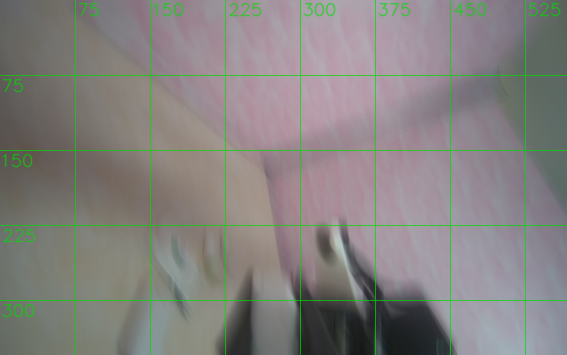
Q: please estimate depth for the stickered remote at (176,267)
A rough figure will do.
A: Approx. 13 inches
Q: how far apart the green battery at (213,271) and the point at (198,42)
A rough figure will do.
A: Approx. 18 inches
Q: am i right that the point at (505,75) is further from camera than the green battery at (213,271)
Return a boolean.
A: True
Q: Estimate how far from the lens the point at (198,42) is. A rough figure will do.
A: Approx. 17 inches
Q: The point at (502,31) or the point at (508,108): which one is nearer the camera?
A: The point at (502,31)
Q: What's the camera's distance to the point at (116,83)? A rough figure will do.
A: Approx. 13 inches
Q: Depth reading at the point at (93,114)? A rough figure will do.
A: Approx. 11 inches
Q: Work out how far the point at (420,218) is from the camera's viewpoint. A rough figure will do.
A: Approx. 29 inches
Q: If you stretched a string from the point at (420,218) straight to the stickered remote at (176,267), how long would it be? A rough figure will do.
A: Approx. 32 inches
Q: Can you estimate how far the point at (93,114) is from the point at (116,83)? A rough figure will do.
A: Approx. 3 inches
